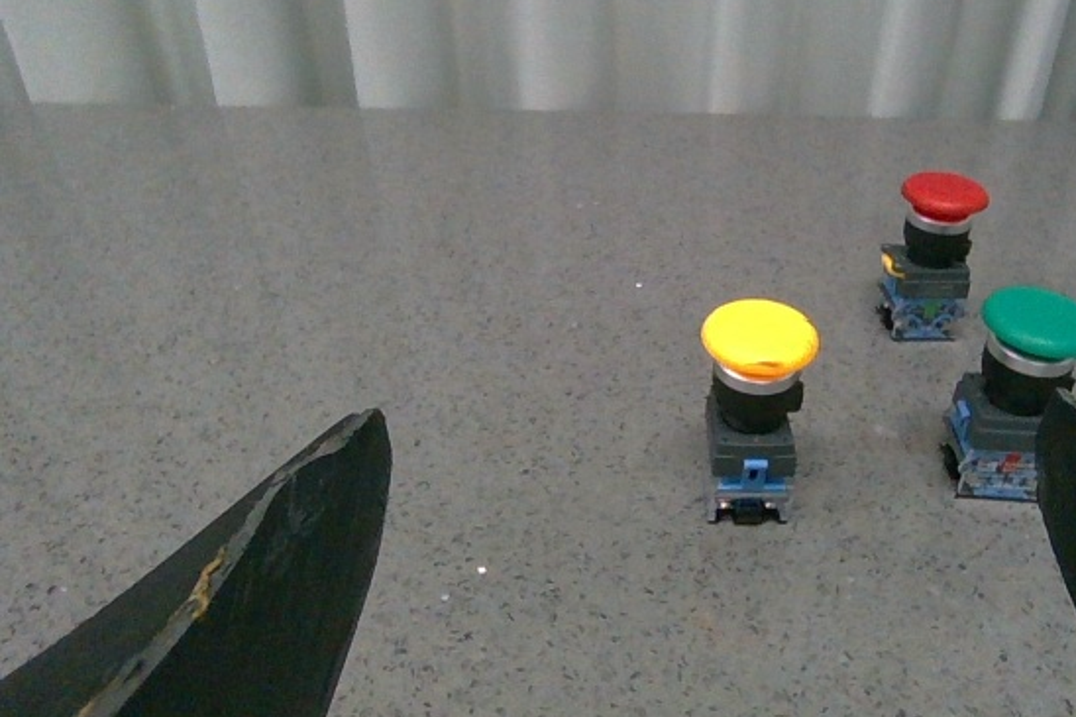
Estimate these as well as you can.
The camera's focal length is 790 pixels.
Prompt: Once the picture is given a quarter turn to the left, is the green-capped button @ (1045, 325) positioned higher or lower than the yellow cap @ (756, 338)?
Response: higher

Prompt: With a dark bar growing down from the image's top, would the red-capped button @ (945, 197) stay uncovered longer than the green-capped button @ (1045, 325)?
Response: no

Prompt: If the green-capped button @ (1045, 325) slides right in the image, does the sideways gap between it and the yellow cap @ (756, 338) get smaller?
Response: no

